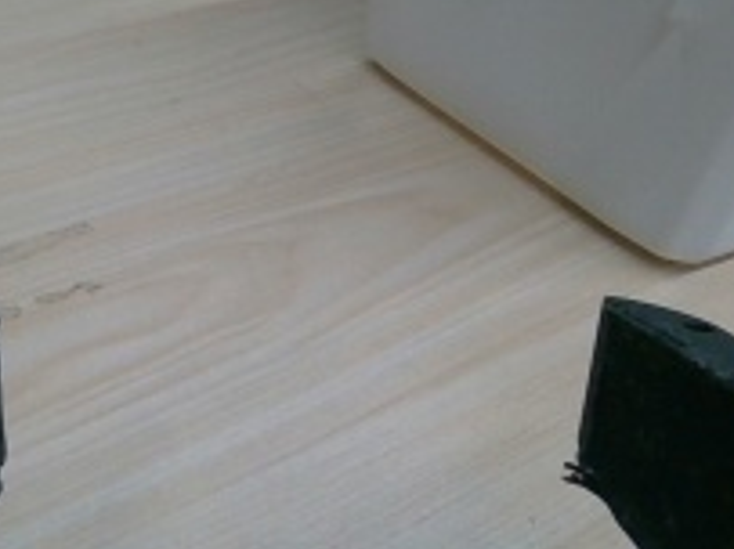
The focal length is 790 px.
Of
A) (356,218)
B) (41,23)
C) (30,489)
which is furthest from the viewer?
(41,23)

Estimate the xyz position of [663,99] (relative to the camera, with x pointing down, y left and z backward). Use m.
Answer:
(-0.049, -0.080, -0.236)

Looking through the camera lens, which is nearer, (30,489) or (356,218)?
(30,489)

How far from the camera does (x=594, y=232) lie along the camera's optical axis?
264mm

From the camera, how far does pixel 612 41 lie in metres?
0.241

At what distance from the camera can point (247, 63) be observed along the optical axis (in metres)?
0.324

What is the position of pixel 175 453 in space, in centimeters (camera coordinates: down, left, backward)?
(4.2, 4.5, -18.0)

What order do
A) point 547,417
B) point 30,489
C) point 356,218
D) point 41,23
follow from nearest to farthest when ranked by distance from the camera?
1. point 30,489
2. point 547,417
3. point 356,218
4. point 41,23

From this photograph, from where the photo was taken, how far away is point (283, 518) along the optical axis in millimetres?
172

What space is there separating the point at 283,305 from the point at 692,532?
0.147 metres

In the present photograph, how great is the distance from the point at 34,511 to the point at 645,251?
0.194 m

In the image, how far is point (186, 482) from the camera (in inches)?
6.88

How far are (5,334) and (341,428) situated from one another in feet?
0.307

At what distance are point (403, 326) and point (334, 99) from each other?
0.123 metres

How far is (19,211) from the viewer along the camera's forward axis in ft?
0.780

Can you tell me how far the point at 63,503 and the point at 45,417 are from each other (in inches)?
1.01

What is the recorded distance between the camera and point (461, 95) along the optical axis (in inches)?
11.52

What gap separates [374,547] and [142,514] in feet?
0.167

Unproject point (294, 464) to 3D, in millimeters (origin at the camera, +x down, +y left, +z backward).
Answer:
(44, 17, -183)

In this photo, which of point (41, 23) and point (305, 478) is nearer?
point (305, 478)

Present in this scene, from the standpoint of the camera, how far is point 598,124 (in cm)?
25.4

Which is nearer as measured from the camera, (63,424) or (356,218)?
(63,424)

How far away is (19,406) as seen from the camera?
183 mm
